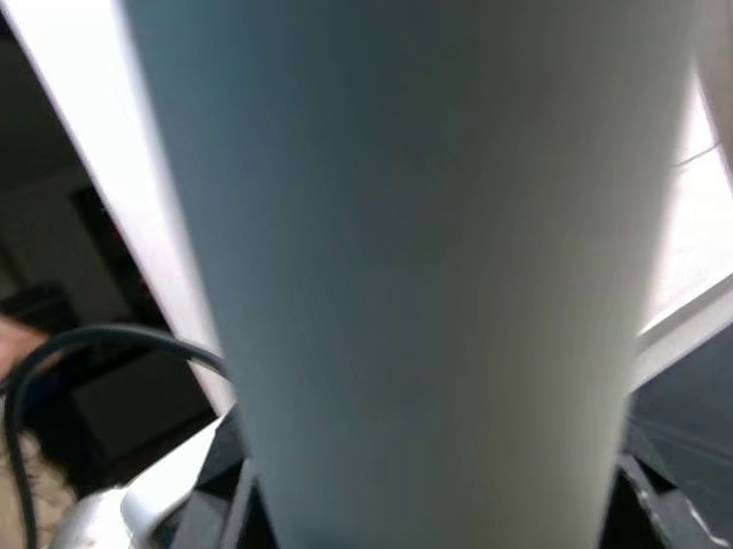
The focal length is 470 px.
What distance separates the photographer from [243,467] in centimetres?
7.1

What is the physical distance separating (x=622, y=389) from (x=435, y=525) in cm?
3.1

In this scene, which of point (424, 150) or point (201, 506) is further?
point (201, 506)

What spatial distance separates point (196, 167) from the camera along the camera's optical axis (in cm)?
5.3

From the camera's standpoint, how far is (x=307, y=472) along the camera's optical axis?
6.4cm

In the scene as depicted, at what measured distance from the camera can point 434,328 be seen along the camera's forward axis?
51mm

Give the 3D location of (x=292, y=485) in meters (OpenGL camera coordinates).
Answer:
(-0.011, -0.031, -0.066)

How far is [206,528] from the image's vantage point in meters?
0.064

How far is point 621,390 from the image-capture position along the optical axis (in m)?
0.060

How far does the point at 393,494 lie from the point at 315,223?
0.039 metres

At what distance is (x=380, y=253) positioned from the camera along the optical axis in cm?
4.8

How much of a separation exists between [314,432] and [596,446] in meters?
0.037

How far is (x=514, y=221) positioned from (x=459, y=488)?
0.037 meters

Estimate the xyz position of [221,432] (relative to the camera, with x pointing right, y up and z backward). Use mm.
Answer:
(-25, -28, -78)

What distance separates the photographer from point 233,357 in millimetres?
64

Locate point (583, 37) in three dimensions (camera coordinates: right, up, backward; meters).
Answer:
(0.020, 0.022, -0.043)

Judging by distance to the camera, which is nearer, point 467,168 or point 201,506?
point 467,168

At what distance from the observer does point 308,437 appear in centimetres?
6.1
